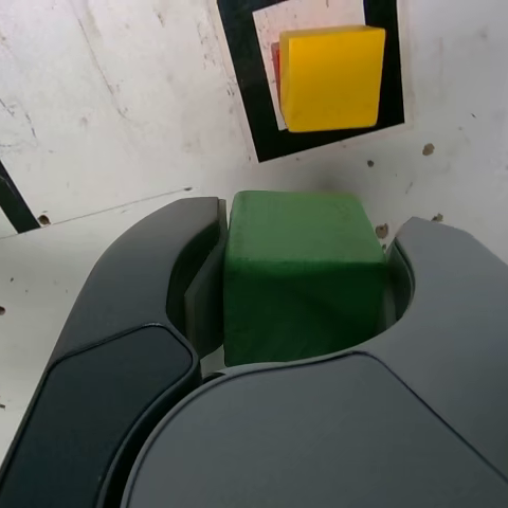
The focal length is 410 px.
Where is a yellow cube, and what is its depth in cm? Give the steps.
Location: (330, 66)
Edges: (331, 29), (335, 129)
Apparent span = sqrt((335 - 331)^2 + (129 - 29)^2) = 100 px
Real span: about 4.5 cm
Distance = focal length * real span / apparent span = 410 * 4.5 / 100 = 18.4 cm
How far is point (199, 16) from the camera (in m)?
0.237
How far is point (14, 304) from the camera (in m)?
0.356
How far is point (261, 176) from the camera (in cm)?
28.7
